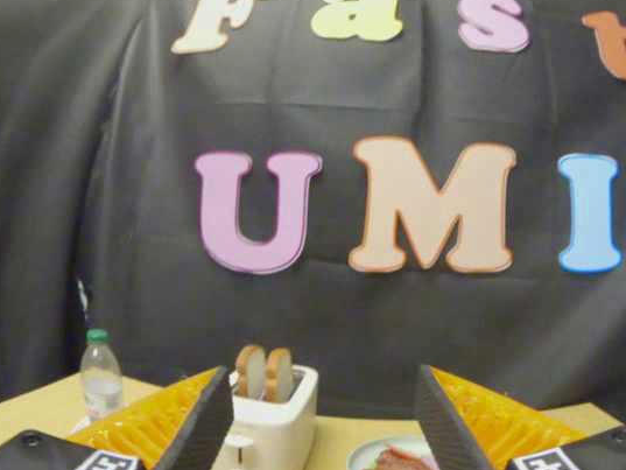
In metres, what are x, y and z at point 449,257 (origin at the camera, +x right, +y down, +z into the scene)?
(0.288, 0.055, 0.771)

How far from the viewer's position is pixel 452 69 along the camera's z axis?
2.622 feet

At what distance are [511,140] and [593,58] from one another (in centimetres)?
42.0

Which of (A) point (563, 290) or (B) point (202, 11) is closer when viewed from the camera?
(A) point (563, 290)

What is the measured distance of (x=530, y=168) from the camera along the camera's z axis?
2.449ft

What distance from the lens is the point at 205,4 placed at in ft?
3.147

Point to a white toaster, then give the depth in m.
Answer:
(269, 440), 0.394 m

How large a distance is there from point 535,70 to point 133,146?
1.080m

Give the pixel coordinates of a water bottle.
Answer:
[100, 376]

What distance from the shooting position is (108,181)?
90.6 centimetres

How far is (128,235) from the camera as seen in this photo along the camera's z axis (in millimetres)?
913

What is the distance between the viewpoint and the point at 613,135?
692 millimetres

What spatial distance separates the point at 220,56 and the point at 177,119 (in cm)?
23.5

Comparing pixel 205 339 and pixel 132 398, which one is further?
pixel 205 339

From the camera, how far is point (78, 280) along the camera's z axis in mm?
918

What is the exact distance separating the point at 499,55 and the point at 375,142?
0.432 m

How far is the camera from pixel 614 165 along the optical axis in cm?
68.6

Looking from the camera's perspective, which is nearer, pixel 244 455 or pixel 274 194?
pixel 244 455

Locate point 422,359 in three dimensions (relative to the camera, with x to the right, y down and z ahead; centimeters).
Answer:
(23.5, 31.4, 76.9)
